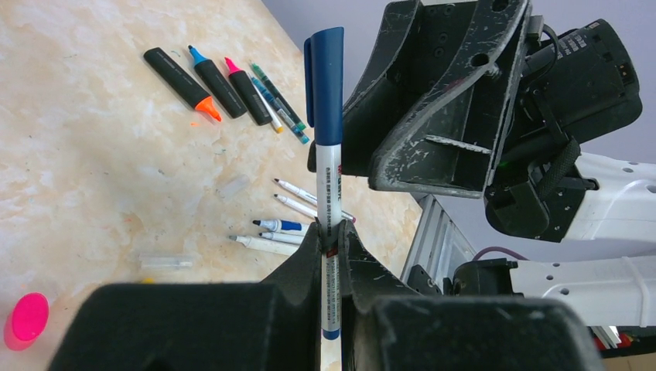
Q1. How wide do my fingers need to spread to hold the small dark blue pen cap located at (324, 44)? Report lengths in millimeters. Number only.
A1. 14

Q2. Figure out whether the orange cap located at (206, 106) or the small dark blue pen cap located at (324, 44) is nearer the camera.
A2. small dark blue pen cap

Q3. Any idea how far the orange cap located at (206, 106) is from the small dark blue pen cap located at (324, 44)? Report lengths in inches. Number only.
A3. 11.3

